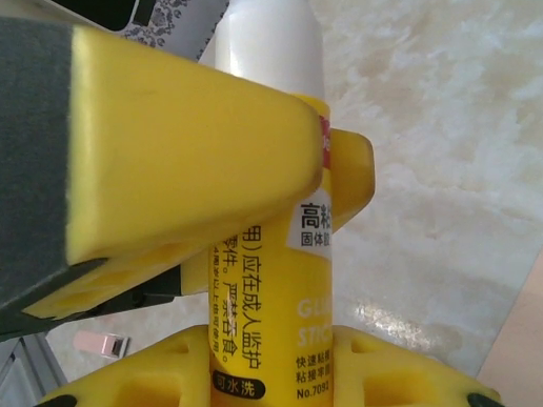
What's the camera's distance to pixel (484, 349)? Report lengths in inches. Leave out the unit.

10.7

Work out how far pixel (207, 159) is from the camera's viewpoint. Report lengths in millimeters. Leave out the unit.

60

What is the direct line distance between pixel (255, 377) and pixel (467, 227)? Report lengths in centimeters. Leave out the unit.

28.0

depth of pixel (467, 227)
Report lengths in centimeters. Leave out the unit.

30.8

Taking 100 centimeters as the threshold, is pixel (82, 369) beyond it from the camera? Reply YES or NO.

NO

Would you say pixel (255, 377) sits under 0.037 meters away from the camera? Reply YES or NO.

NO

